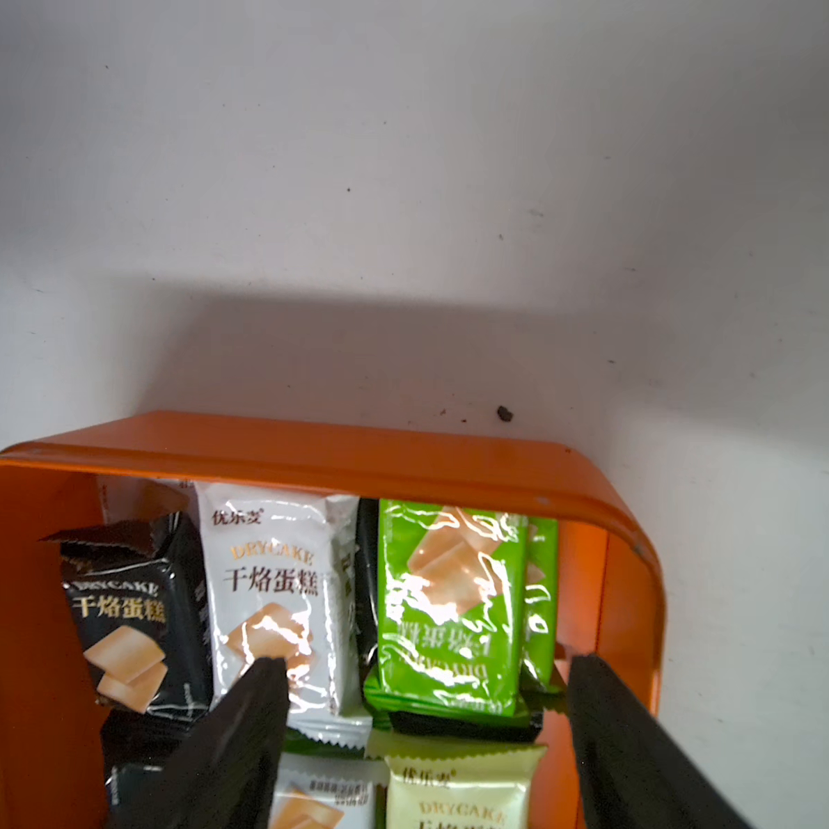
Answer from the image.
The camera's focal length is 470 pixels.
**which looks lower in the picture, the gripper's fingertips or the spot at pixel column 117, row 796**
the spot at pixel column 117, row 796

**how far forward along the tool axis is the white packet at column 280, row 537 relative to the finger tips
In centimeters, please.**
4.6 cm

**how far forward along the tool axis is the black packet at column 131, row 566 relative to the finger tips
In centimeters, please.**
4.4 cm

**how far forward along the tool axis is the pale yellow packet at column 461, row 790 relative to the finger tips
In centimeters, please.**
1.8 cm

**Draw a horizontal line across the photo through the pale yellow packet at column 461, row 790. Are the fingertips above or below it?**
above

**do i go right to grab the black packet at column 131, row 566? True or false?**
false

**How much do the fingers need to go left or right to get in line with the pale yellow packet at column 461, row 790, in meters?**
0.011 m to the right

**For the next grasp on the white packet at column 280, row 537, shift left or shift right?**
left

